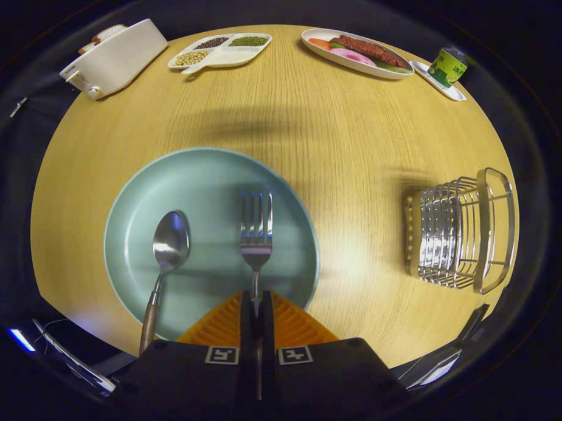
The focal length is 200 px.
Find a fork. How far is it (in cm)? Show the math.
Location: (255, 226)
Edges: (241, 251), (271, 251)
Apparent size = 271 - 241 = 30 px
True size ≈ 2.4 cm
Distance = focal length × true size / apparent size = 200 × 2.4 / 30 = 16.0 cm
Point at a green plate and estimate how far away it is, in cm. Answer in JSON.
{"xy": [193, 181], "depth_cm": 17.8}
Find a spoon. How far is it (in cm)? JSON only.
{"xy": [171, 234], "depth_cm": 16.9}
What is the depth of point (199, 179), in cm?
17.8
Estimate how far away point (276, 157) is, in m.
0.182
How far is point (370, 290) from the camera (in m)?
0.159
